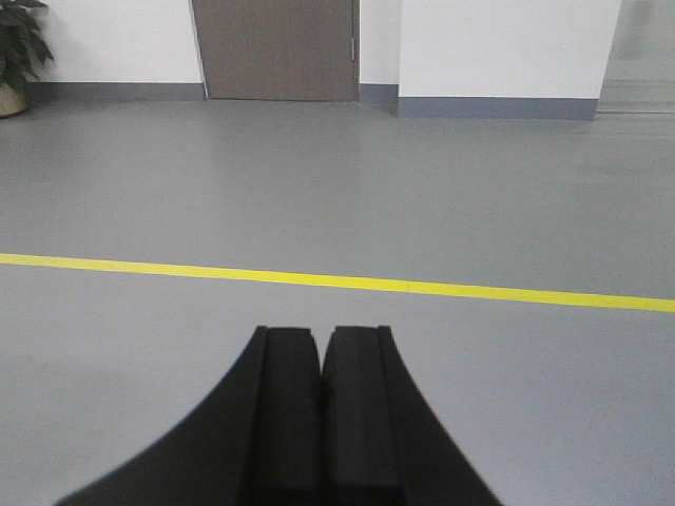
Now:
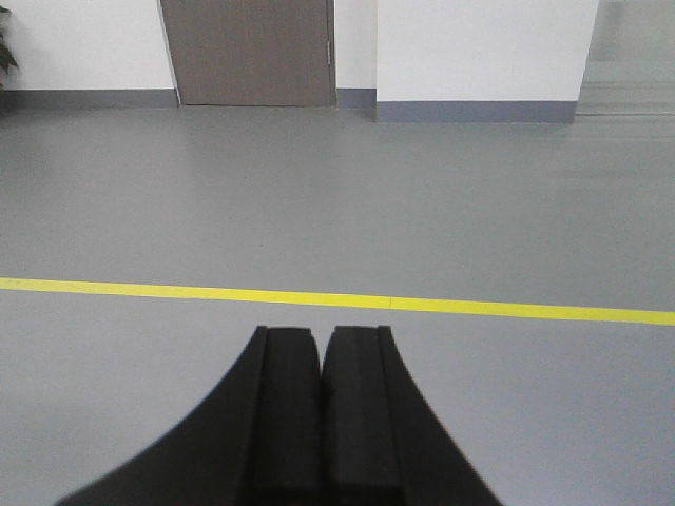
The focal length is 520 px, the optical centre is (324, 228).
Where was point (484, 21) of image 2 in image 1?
[507, 18]
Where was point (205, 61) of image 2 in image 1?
[232, 56]
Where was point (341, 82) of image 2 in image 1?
[364, 78]
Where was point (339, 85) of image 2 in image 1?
[362, 81]
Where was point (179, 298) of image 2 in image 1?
[205, 278]
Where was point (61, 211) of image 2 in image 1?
[94, 196]
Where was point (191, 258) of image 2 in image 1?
[216, 242]
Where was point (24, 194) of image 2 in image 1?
[60, 180]
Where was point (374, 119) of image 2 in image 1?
[396, 114]
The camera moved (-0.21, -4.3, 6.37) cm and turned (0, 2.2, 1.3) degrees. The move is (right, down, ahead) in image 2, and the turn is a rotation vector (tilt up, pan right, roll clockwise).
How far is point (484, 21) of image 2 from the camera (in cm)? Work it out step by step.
Match in image 1: (507, 18)
Lens distortion: small
Corrected for the turn = (507, 18) rotated by (0, -2.2, -1.3) degrees = (480, 17)
Disparity in x = 480 − 484 = -4 px, too small to triangulate
Depth ≈ 241.0 cm
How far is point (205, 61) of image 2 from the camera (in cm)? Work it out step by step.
Match in image 1: (232, 56)
Lens distortion: small
Corrected for the turn = (232, 56) rotated by (0, -2.2, -1.3) degrees = (207, 57)
Disparity in y = 57 − 61 = -4 px, too small to triangulate
Depth ≈ 293.0 cm
